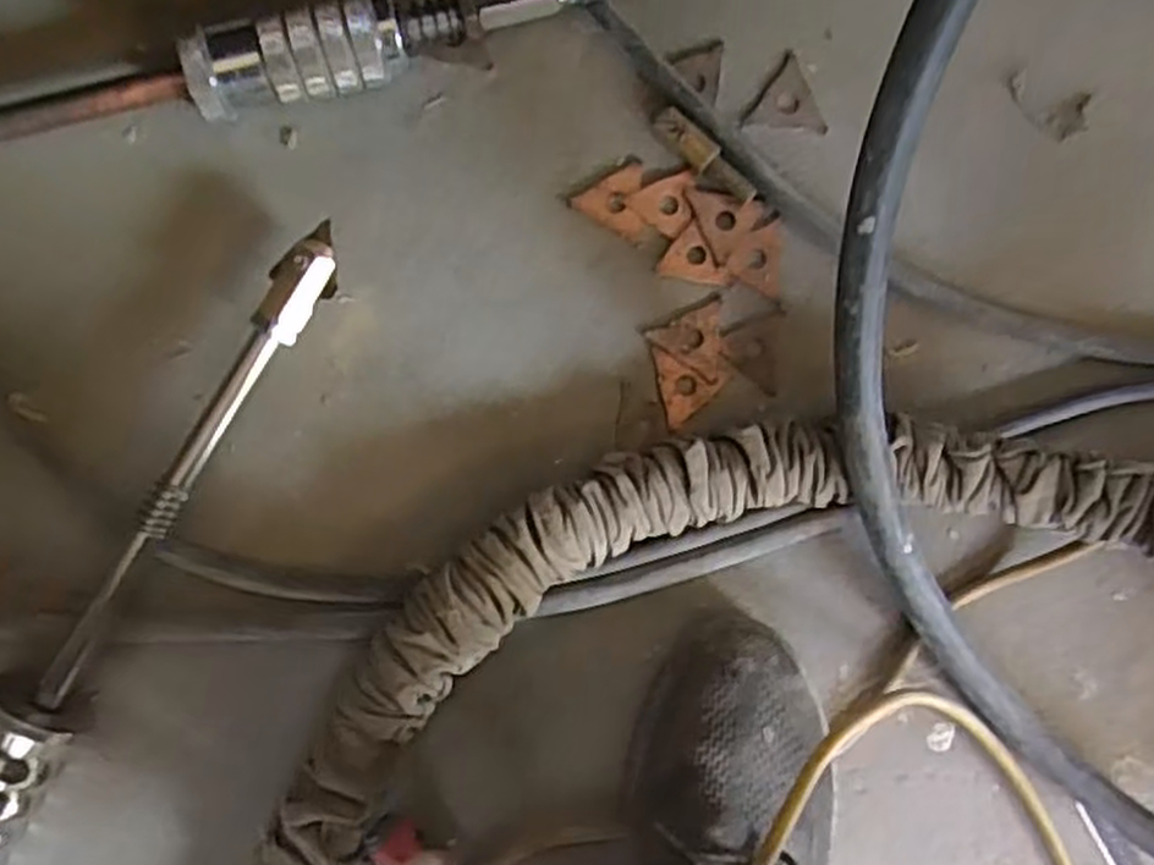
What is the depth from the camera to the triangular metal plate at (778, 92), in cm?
47.9
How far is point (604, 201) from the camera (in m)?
0.472
